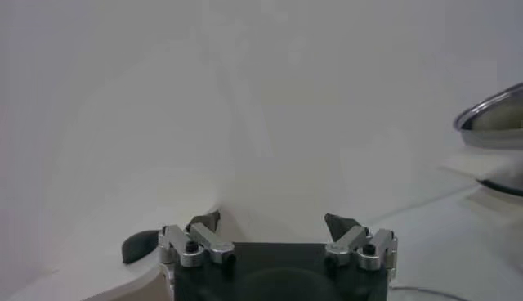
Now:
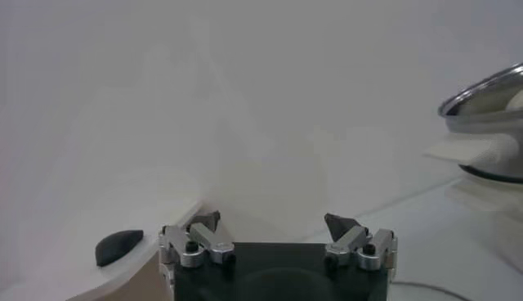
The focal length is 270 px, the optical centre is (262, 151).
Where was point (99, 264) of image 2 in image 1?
[125, 261]
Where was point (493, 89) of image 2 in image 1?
[509, 102]
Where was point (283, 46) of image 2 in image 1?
[300, 55]
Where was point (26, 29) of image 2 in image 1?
[58, 38]
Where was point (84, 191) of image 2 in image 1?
[107, 191]
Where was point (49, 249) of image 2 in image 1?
[73, 245]
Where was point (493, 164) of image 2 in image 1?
[508, 179]
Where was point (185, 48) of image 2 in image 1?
[206, 57]
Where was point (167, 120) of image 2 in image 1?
[187, 125]
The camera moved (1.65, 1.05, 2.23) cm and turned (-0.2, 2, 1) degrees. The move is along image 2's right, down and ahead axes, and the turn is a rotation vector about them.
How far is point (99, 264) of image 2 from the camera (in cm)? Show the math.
Same point in image 1: (125, 261)
Lens distortion: small
Without the rotation = (125, 261) rotated by (0.2, -2, -1) degrees = (115, 264)
Shift in x = 115 - 99 = 16 px
Pixels from centre = 115 - 262 = -147 px
Depth = (focal length × move right - pixels from centre × move ahead) / shift = (270 × 1.65 - (-147) × 2.23) / 16 = (445.5 - (-327.81)) / 16 = 773.31 / 16 = 48.3 cm
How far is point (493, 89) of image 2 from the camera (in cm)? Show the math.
Same point in image 1: (509, 102)
Lens distortion: small
Without the rotation = (509, 102) rotated by (0.2, -2, -1) degrees = (492, 98)
Shift in y = 98 - 89 = 9 px, too small to triangulate
Depth ≈ 38.0 cm
